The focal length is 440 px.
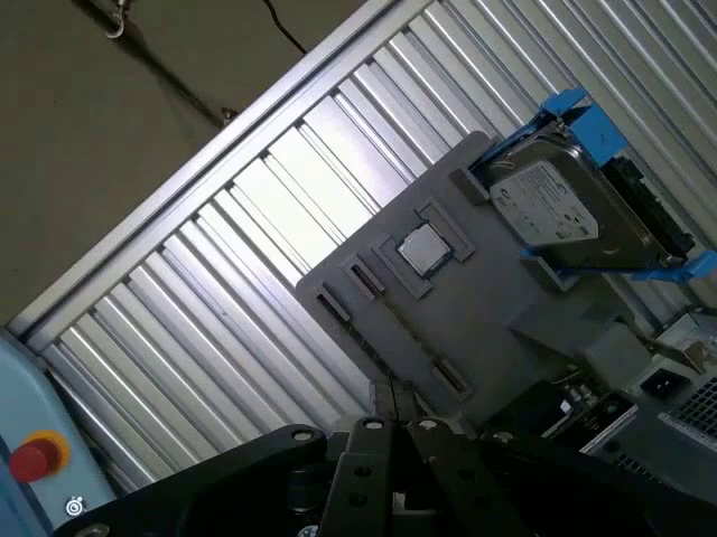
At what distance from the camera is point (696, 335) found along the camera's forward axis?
0.365 m

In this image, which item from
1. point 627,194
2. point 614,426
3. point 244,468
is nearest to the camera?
point 244,468

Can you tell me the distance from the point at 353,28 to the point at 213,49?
2.895ft

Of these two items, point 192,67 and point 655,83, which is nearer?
point 655,83

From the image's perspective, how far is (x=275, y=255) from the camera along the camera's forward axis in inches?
14.73

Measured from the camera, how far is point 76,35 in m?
1.074

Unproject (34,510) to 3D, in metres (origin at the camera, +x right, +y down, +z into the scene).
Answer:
(-0.259, 0.189, 0.349)

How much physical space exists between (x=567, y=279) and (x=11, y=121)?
131.6 cm

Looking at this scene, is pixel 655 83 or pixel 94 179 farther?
pixel 94 179

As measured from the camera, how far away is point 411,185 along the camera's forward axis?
0.366 meters

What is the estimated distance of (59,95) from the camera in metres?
1.079

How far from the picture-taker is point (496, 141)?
35.6 centimetres

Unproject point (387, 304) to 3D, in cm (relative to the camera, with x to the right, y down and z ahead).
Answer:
(2.3, 2.6, 36.7)

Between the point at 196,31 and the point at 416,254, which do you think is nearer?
the point at 416,254

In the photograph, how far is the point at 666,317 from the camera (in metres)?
0.383

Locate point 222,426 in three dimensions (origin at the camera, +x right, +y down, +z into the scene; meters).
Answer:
(-0.118, 0.132, 0.381)

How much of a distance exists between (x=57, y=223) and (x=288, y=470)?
1.249m

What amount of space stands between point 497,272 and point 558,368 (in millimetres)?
99

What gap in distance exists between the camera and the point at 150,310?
1.242ft

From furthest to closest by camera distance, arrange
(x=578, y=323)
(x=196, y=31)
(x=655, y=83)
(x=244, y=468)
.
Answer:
(x=196, y=31)
(x=655, y=83)
(x=578, y=323)
(x=244, y=468)

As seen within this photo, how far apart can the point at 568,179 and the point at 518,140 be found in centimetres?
4.0

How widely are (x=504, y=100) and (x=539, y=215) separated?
126 mm

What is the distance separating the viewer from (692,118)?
37.5 cm
